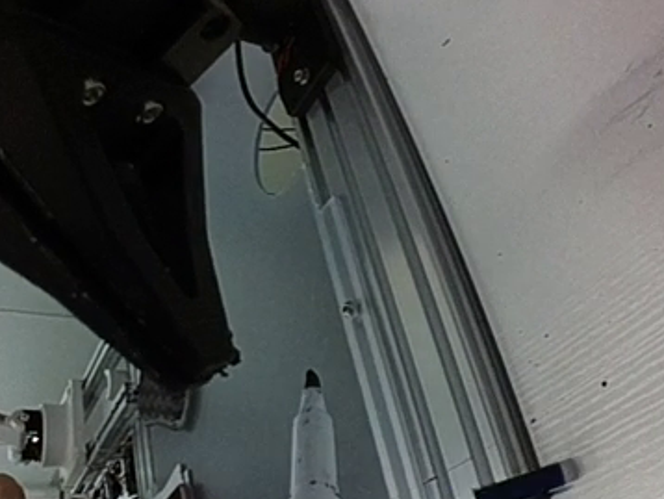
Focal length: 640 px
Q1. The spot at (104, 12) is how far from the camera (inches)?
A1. 5.5 inches

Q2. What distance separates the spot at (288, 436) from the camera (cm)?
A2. 46.3 centimetres

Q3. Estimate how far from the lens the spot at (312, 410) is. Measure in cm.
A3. 12.7 centimetres

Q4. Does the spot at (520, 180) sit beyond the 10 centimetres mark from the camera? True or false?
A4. true

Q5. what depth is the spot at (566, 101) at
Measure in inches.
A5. 11.9 inches

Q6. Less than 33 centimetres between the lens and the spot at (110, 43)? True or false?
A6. true

